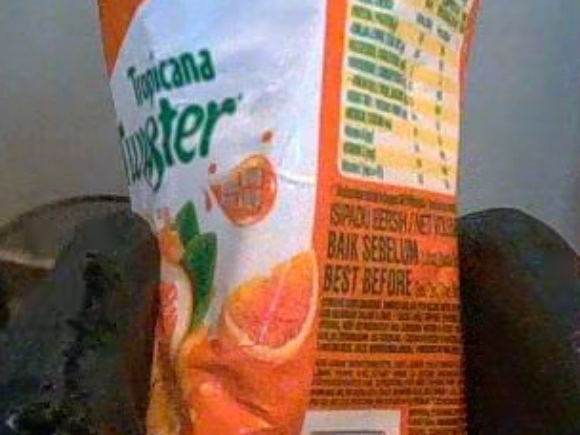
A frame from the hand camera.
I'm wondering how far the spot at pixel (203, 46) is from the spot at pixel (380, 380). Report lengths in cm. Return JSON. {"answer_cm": 4.0}
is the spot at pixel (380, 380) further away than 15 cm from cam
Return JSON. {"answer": false}
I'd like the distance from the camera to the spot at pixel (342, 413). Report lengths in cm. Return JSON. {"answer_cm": 7.8}
